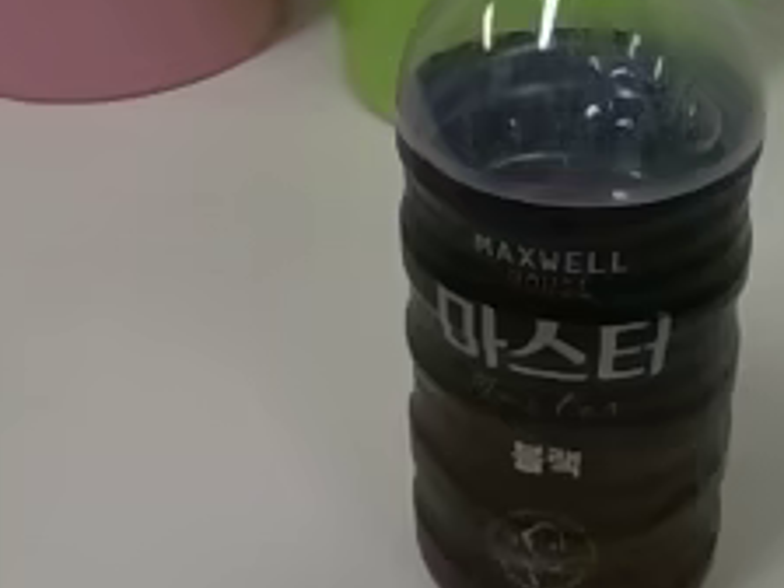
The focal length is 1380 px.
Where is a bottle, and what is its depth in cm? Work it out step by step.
Position in the image: (575, 141)
Edge pixels: (404, 201), (747, 201)
Size in pixels = 747 - 404 = 343 px
Actual size ≈ 6.2 cm
Depth = focal length · actual size / size in pixels = 1380 · 6.2 / 343 = 24.9 cm
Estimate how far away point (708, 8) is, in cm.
23.8
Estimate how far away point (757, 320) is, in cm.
39.1
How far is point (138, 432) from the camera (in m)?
0.363
